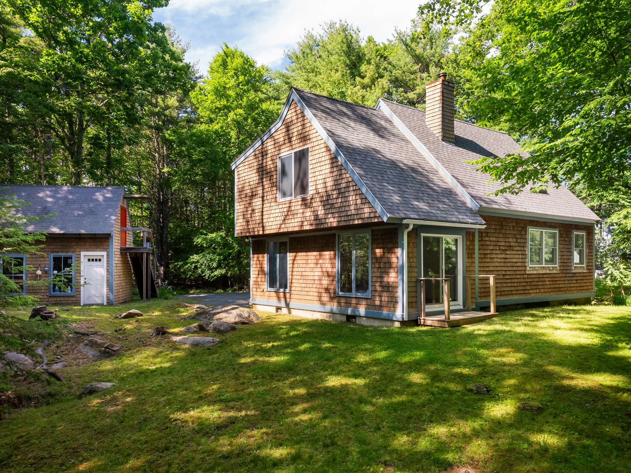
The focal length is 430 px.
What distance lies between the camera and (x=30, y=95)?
68.3 ft

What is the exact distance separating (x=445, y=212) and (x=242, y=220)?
24.8ft

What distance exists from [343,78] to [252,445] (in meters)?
28.7

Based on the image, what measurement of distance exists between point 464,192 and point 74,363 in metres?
10.2

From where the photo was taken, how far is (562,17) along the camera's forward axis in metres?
7.34

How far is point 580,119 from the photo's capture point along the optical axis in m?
6.28

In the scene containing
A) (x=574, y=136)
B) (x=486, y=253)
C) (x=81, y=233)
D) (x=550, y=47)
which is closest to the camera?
(x=574, y=136)

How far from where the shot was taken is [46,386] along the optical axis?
6.99m

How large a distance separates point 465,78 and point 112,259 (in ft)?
64.7

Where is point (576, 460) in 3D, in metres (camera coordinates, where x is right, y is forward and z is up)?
(2.41, 3.91, -2.07)

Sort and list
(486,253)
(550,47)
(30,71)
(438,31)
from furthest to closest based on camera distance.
(438,31), (30,71), (486,253), (550,47)

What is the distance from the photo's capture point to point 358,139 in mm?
12259

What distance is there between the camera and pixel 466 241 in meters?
11.7

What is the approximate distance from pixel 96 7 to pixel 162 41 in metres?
3.43

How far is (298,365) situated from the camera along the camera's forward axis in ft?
24.6

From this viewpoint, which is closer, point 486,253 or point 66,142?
point 486,253

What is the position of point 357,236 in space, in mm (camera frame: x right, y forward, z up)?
(1162, 11667, 5)

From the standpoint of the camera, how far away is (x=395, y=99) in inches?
1225

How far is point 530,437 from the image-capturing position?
173 inches

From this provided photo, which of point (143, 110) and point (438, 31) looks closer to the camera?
point (143, 110)

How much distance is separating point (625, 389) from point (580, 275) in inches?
446

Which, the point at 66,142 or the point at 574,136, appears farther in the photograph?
the point at 66,142

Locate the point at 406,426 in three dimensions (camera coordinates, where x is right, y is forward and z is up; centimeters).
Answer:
(103, 480, -214)
